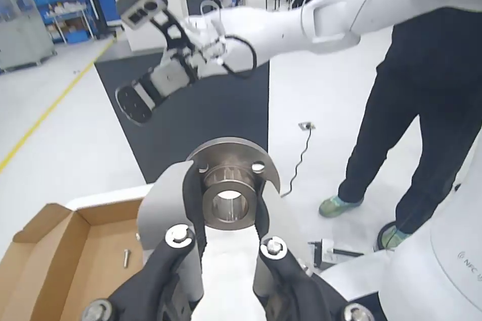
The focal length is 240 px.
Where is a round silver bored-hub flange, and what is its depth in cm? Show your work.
Location: (237, 167)
Opposite edges: (225, 137), (249, 226)
Size in the image = √((249 - 225)² + (226 - 137)²) = 92 px
Actual size ≈ 5.2 cm
Distance = focal length × actual size / size in the image = 240 × 5.2 / 92 = 13.6 cm
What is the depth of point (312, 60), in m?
3.473
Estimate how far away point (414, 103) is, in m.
0.877
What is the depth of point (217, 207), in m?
0.142
